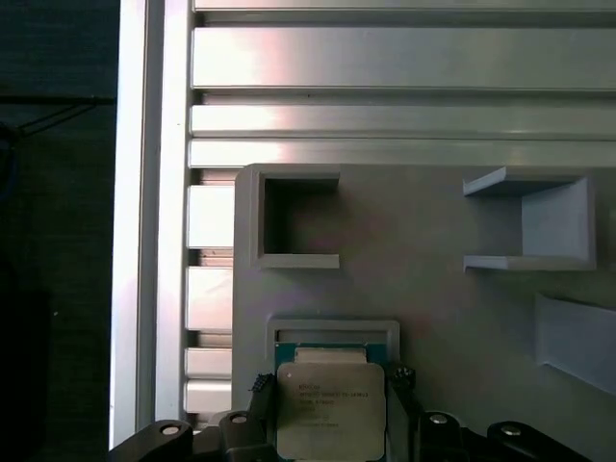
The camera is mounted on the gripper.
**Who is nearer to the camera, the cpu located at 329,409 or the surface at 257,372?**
the cpu located at 329,409

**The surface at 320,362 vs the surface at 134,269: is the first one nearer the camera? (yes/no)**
yes

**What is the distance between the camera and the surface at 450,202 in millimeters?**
approx. 178 millimeters

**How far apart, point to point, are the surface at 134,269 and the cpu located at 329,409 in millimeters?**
approx. 113 millimeters

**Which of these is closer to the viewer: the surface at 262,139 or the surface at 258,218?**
the surface at 258,218

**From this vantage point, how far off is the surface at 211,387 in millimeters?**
approx. 185 millimeters

